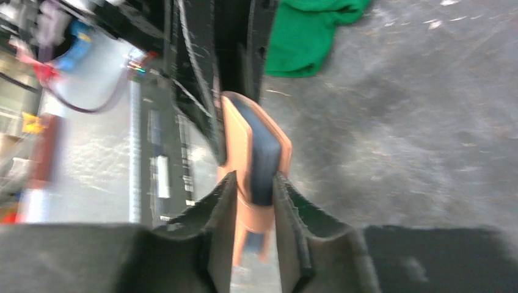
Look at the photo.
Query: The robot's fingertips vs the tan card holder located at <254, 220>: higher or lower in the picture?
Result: higher
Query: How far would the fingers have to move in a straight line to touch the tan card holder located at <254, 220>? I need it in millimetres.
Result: 28 mm
